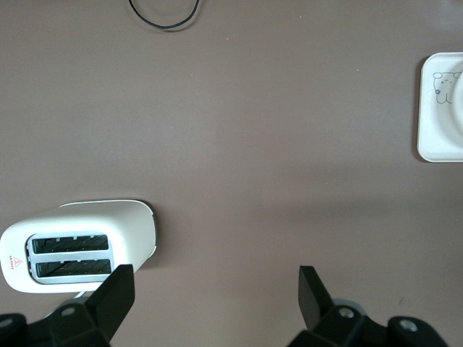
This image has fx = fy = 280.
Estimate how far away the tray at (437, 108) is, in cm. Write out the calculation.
Real size ≈ 22.2 cm
Edge pixels: (439, 53), (439, 162)
Size in the image = 162 - 53 = 109 px
Distance = focal length * real size / size in the image = 280 * 22.2 / 109 = 57.0 cm
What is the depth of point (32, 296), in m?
0.639
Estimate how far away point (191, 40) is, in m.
0.585
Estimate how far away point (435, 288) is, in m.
0.615
